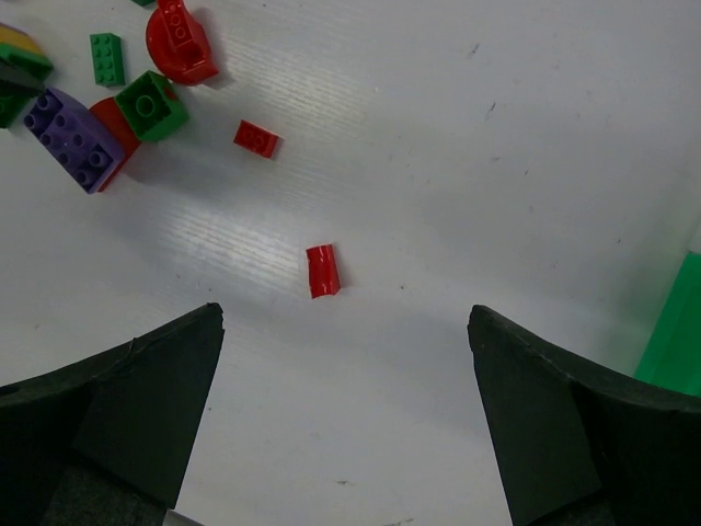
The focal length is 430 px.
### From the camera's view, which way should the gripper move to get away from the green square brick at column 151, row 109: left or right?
right

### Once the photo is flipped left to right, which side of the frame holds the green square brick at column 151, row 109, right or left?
right

